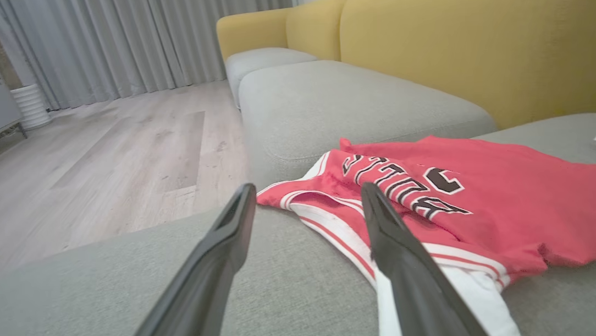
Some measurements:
**Question:** Depth of the surface at (108, 325) from the viewer?
**Answer:** 210 mm, roughly.

**Question:** how far apart the surface at (65, 118) and the surface at (355, 234)
**Answer:** I get 3236 mm.

**Question:** Distance of the surface at (108, 325) relative to the surface at (24, 225)?
**Answer:** I get 1239 mm.

**Question:** In this picture, how far from the camera is the surface at (355, 234)?
**Answer:** It's roughly 233 mm from the lens.

**Question:** Distance of the surface at (429, 261) from camera < 200 mm? (yes/no)
**Answer:** Yes.

**Question:** how far is it the surface at (591, 164) to the surface at (89, 113)
**Answer:** About 3303 mm, straight-line.

**Question:** Tell me by how much the surface at (89, 113) is farther from the camera than the surface at (591, 164).
**Answer:** 2270 mm behind.

**Question:** camera to the surface at (24, 225) distance pls
**Answer:** About 1033 mm.

